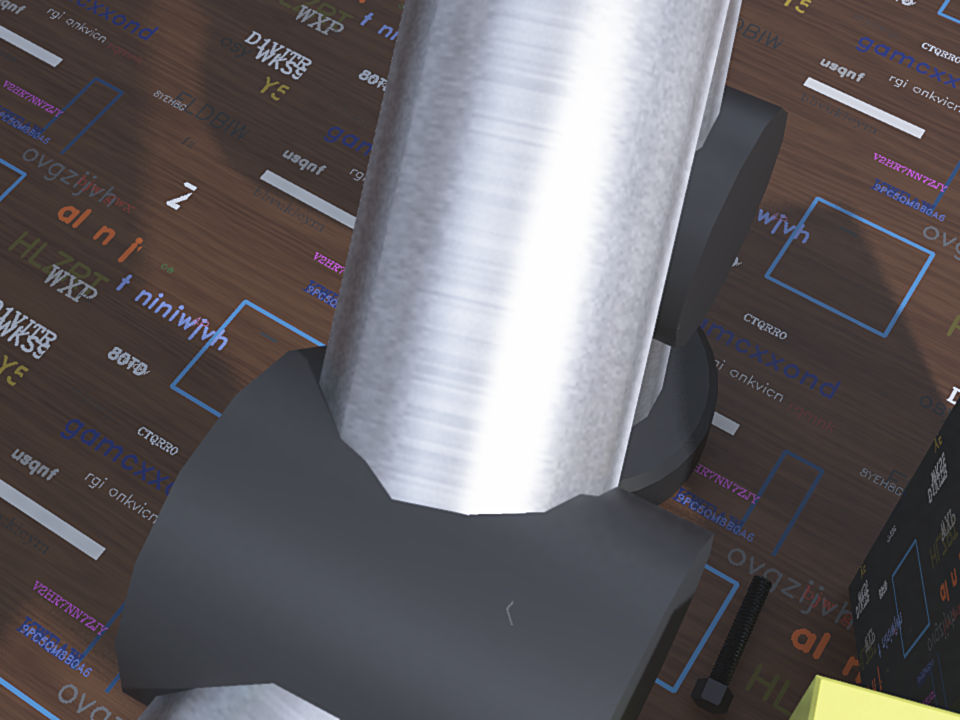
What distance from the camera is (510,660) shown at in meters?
0.243

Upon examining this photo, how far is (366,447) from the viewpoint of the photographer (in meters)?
0.262

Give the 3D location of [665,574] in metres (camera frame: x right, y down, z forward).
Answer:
(0.033, 0.038, 0.254)

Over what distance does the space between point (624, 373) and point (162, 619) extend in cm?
9.6

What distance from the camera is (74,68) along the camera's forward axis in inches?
27.36

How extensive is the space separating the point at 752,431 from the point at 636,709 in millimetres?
311

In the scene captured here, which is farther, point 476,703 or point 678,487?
point 678,487

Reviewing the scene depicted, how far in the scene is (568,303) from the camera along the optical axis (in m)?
0.258

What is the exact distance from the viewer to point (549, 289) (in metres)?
0.257

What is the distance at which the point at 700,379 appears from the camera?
0.566 m

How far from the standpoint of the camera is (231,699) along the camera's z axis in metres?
0.257

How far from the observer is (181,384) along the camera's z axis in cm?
60.6

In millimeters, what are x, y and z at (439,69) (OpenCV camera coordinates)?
(-7, -53, 262)

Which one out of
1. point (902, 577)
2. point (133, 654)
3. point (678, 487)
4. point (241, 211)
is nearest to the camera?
point (133, 654)

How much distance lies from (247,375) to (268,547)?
36.0cm

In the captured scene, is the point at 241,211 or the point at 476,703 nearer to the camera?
the point at 476,703

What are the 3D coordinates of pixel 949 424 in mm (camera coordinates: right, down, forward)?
(142, 19, 435)

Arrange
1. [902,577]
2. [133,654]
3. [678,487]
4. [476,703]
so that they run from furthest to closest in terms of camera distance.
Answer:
[678,487] → [902,577] → [133,654] → [476,703]

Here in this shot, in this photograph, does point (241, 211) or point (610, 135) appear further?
point (241, 211)

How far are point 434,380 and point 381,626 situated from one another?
44 mm

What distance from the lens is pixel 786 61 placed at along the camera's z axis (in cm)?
69.4

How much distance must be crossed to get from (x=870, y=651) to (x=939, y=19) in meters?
0.338

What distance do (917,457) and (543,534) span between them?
37.1 centimetres
